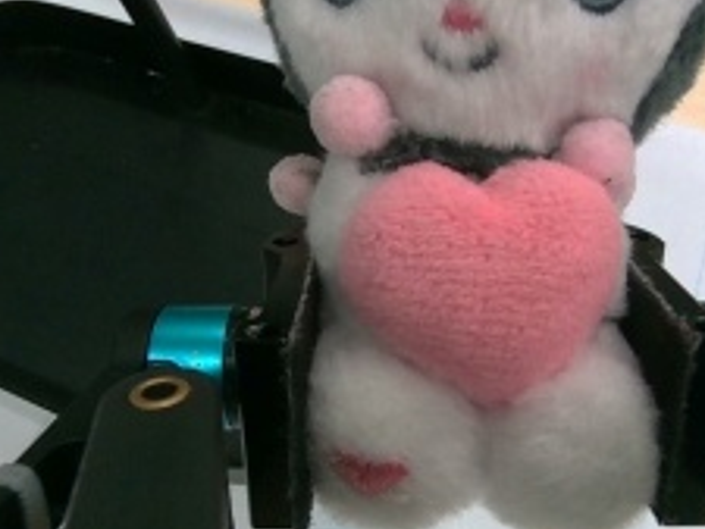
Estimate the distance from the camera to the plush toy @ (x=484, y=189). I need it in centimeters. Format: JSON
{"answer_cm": 7.6}
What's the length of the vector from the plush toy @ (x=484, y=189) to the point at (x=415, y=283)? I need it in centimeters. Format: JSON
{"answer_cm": 1.4}
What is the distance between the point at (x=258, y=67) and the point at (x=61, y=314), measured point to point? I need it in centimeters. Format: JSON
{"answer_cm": 12.8}
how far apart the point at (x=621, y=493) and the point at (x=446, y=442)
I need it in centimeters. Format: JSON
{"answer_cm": 2.1}
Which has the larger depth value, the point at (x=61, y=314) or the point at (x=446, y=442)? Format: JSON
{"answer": "point at (x=61, y=314)"}
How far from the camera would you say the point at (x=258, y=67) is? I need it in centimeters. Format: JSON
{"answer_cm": 28.7}
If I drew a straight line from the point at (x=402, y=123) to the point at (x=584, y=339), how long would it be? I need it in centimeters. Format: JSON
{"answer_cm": 3.3}
